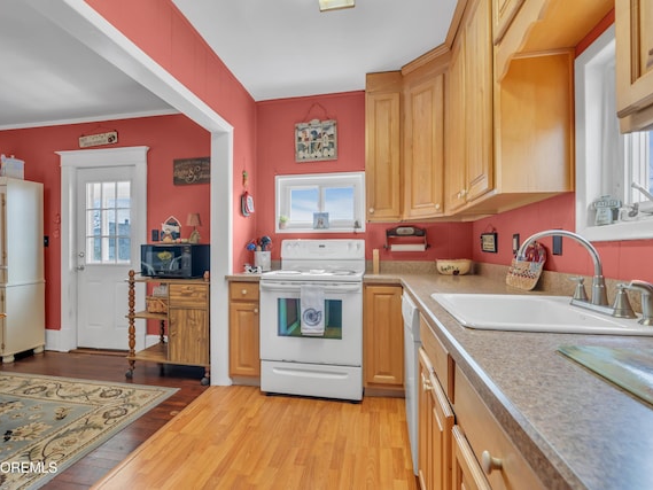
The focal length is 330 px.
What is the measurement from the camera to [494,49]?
4.91 feet

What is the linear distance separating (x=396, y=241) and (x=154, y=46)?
227 cm

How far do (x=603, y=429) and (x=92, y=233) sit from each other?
4256mm

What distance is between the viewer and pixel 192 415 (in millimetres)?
2161

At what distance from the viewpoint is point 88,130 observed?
345 cm

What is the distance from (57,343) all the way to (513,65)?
4579 mm

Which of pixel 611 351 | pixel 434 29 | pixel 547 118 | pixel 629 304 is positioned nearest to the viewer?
pixel 611 351

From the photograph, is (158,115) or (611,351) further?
(158,115)

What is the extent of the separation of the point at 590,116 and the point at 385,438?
1.91 meters

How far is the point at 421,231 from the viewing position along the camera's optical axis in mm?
2970

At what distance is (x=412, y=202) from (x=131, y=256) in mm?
2894

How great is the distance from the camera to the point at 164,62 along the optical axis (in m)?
1.78

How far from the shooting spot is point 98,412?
7.13ft

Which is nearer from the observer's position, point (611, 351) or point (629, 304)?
point (611, 351)

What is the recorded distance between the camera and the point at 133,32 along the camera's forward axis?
154 centimetres

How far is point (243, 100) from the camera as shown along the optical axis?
2.94 m

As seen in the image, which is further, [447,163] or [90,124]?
[90,124]

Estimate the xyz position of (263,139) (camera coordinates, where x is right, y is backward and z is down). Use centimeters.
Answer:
(-63, -324, -104)

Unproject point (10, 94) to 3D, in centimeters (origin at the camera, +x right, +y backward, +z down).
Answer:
(-287, -285, -136)

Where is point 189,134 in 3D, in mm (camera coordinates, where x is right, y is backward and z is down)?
(-1407, -3317, -1130)

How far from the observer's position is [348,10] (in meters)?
2.03

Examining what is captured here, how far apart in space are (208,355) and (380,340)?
1.41m

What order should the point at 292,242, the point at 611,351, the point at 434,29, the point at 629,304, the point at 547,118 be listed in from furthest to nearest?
1. the point at 292,242
2. the point at 434,29
3. the point at 547,118
4. the point at 629,304
5. the point at 611,351
